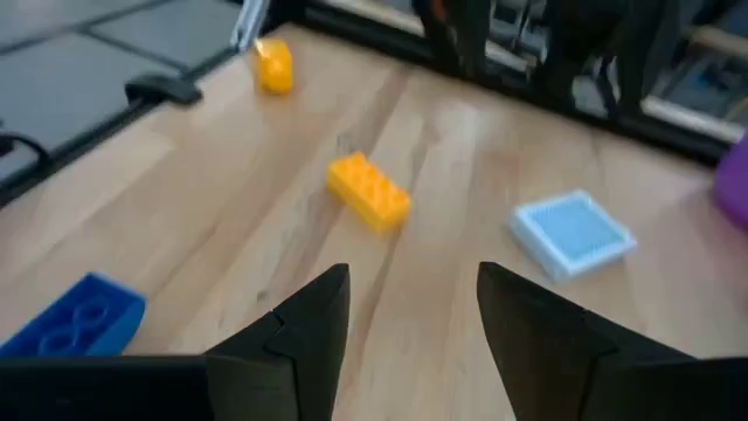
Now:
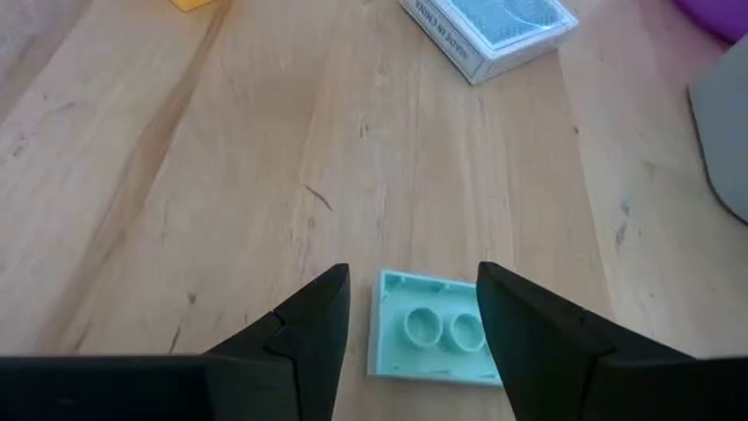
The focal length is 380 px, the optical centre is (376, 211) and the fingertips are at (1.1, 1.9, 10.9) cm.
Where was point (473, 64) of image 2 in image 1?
[558, 272]
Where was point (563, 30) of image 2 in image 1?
[626, 248]
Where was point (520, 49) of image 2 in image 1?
[593, 261]
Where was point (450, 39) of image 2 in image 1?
[540, 254]
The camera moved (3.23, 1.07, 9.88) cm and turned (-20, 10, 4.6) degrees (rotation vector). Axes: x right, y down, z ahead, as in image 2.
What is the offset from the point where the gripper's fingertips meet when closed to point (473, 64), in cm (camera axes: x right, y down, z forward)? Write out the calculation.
In image 1: (558, 272)
Lens distortion: small
Corrected for the turn = (558, 272) rotated by (20, -10, -4.6) degrees = (482, 127)
Disparity in y = 127 - 64 = 63 px
Pixels from centre = 127 - 211 = -84 px
Depth = (focal length · move down - pixels from centre · move ahead) / disparity = (380 · 1.07 - (-84) · 9.88) / 63 = (406.6 - (-829.92)) / 63 = 1236.52 / 63 = 19.6 cm
Right of the camera = (x - centre x) · depth / focal length = (473 - 376) · 19.6 / 380 = 5.0 cm
Down from the camera = (y - centre y) · depth / focal length = (64 - 211) · 19.6 / 380 = -7.6 cm
From the fingertips = (right, down, depth) - fingertips = (5.0, -7.6, 19.6) - (1.1, 1.9, 10.9) = (3.9, -9.5, 8.7) cm
Between the fingers? no
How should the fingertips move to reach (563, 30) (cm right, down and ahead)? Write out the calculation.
In image 1: (626, 248)
Lens distortion: small
Corrected for the turn = (626, 248) rotated by (20, -10, -4.6) degrees = (543, 99)
Disparity in y = 99 - 30 = 69 px
Pixels from centre = 99 - 211 = -112 px
Depth = (focal length · move down - pixels from centre · move ahead) / disparity = (380 · 1.07 - (-112) · 9.88) / 69 = (406.6 - (-1106.56)) / 69 = 1513.16 / 69 = 21.9 cm
Right of the camera ≈ 10.9 cm
Down from the camera ≈ -10.6 cm
From the fingertips = (right, down, depth) - fingertips = (10.9, -10.6, 21.9) - (1.1, 1.9, 10.9) = (9.8, -12.5, 11.0) cm
Between the fingers? no
